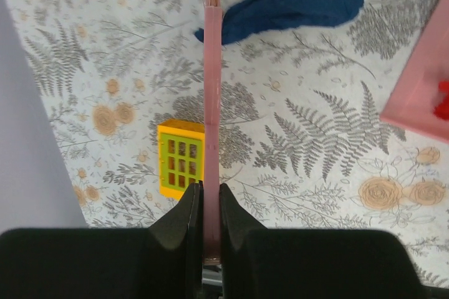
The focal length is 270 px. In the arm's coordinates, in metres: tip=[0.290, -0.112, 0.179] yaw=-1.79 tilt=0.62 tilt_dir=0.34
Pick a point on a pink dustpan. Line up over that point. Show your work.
Pink dustpan: at (444, 57)
Where the gripper would land: (267, 119)
Error right in the picture: about 0.147 m
Error up in the picture: about 0.069 m
Picture right, in the arm's axes = (cos(yaw), sin(yaw)) = (cos(-1.79), sin(-1.79)) = (-0.217, -0.976)
Picture up, in the arm's axes = (-sin(yaw), cos(yaw)) = (0.976, -0.217)
Move = error right * picture right + error up * picture up = 0.147 * (-0.217, -0.976) + 0.069 * (0.976, -0.217) = (0.035, -0.158) m
New position = tip + move = (0.290, -0.112) + (0.035, -0.158) = (0.325, -0.270) m
Length of the move = sqrt(0.035^2 + (-0.158)^2) = 0.162 m
Already lined up (within 0.02 m)? 0.162 >= 0.02, so no
